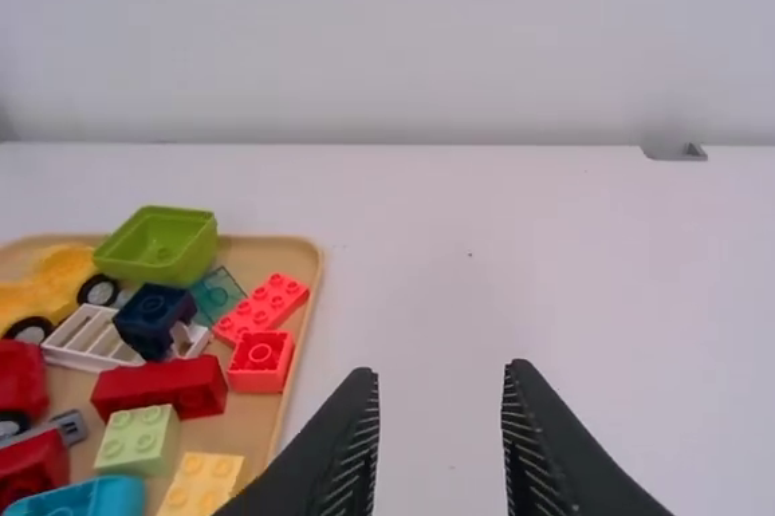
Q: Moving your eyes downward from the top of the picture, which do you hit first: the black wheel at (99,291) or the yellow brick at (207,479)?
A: the black wheel
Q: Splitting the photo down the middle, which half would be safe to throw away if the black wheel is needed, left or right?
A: right
